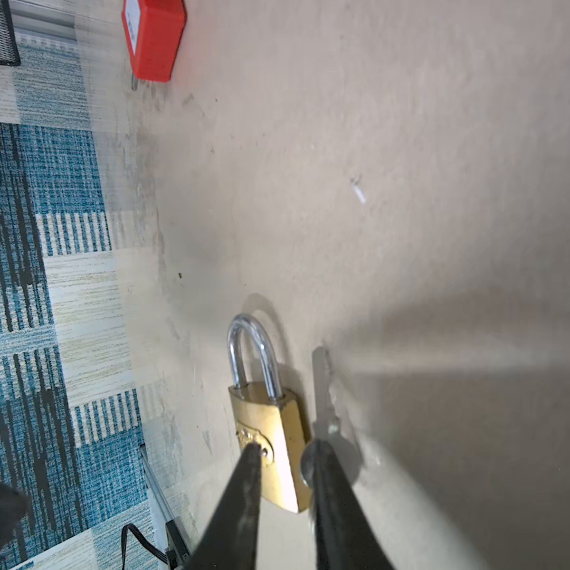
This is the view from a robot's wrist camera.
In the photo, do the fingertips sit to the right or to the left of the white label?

Right.

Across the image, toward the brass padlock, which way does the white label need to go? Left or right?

Right.

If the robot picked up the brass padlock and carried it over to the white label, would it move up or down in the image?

Up.

